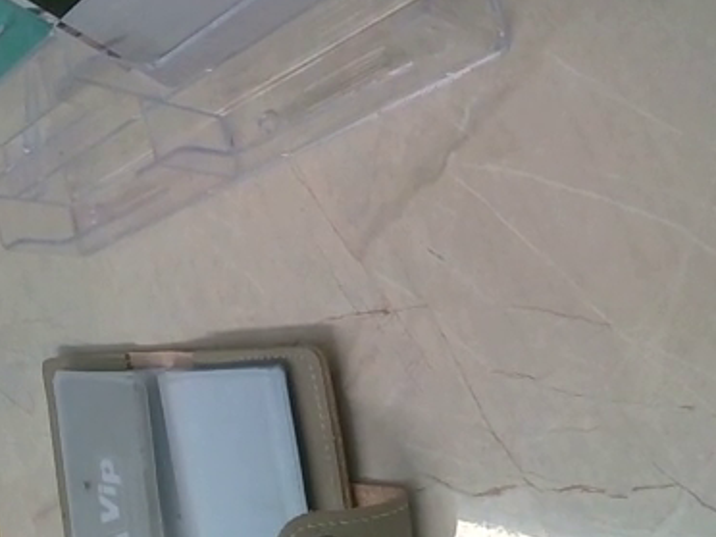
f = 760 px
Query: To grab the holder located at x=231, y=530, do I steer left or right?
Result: From what I can see, left.
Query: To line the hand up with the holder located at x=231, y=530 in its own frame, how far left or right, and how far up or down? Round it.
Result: The sideways and vertical offset from the gripper's axis to the holder located at x=231, y=530 is 2 inches left and 5 inches down.
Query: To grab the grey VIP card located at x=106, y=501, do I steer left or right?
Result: From what I can see, left.
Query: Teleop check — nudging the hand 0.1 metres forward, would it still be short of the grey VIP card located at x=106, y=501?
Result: Yes
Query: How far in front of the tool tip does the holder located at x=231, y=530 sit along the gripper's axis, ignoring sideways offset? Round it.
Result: 4 inches forward.
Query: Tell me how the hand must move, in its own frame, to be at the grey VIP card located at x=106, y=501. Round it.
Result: Go 4 inches left, 6 inches down and 5 inches forward.
